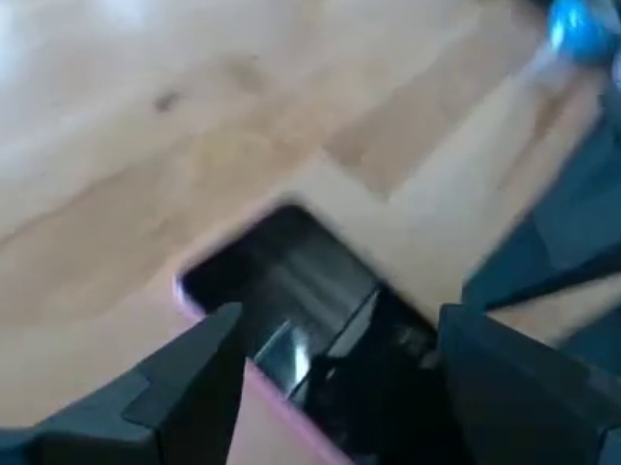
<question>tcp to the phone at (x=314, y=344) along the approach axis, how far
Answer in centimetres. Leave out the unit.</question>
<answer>6.5</answer>
